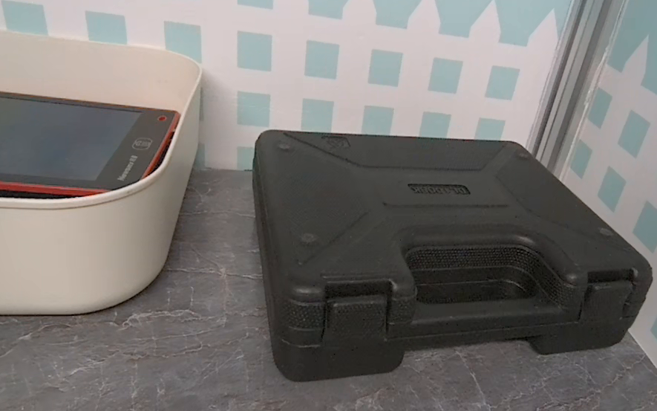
<question>I'm trying to figure out if point (204, 131) or point (587, 357) is closer to the camera. Which?</question>
<answer>point (587, 357)</answer>
<question>Does the camera see point (462, 218) at a greater distance than point (373, 331)?</question>
<answer>Yes</answer>
<question>How far would I have to move to get from point (397, 195) to point (4, 276) in a straight line in centimetres? Leave out the unit.</question>
<answer>22.3</answer>
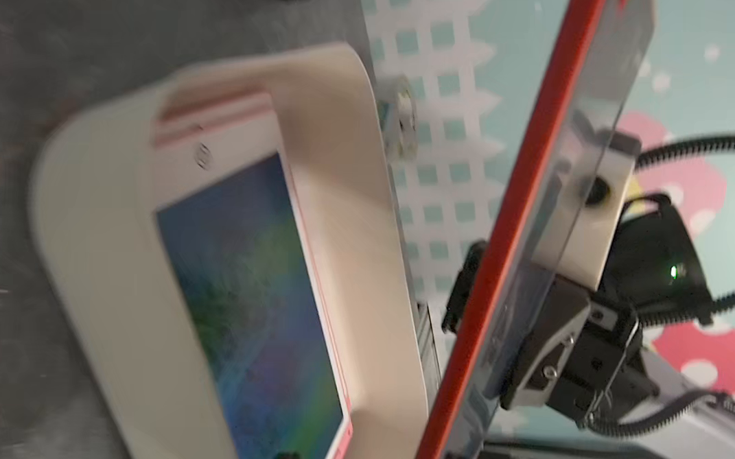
<question>I'm trying to figure out if point (447, 94) or point (588, 353) is closer to the camera. Which?</question>
<answer>point (588, 353)</answer>
<question>Does the camera see point (37, 109) at a greater distance than point (482, 66)?</question>
<answer>No</answer>
<question>How far would I have to move to get from point (447, 94) to point (588, 353) in a straight line in centimetres? Leave out the unit.</question>
<answer>45.4</answer>
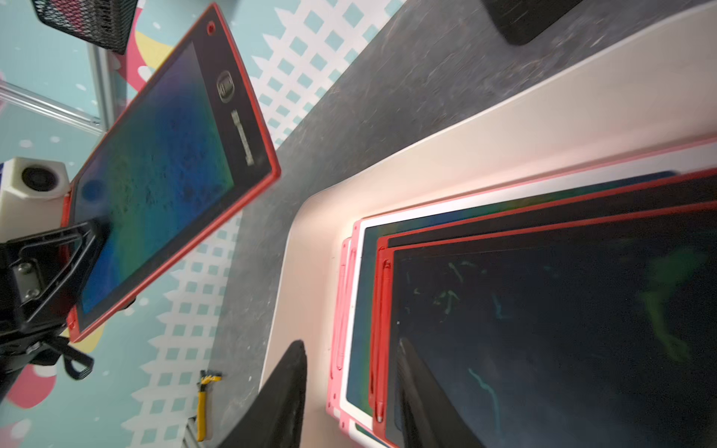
<question>I'm trying to figure out if point (313, 30) or point (113, 22) is closer to the camera. Which?</question>
<answer>point (113, 22)</answer>
<question>Does the camera see point (544, 164) at a greater distance than point (514, 40)?</question>
<answer>No</answer>
<question>How far would I have to move to get from point (405, 188) to point (113, 22) in a straight line in centimetres? Leave out the unit.</question>
<answer>44.8</answer>
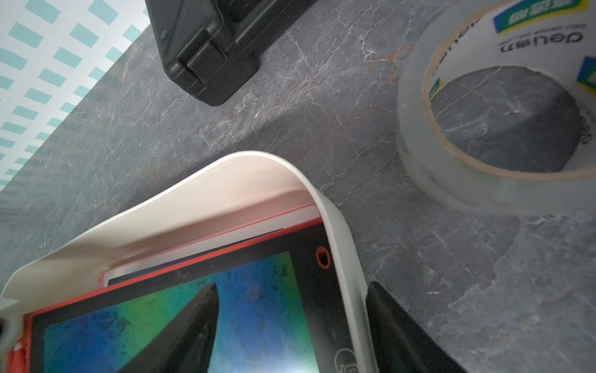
<question>I'm trying to figure out if point (252, 272) or point (290, 53) is closer to the camera. Which?</question>
<answer>point (252, 272)</answer>
<question>Does the camera see point (303, 267) at a greater distance than point (272, 96)?</question>
<answer>No</answer>
<question>How far would I have to move to get from point (303, 267) to point (272, 96) in a straight line in centimetres? Leave out the unit.</question>
<answer>15.5</answer>
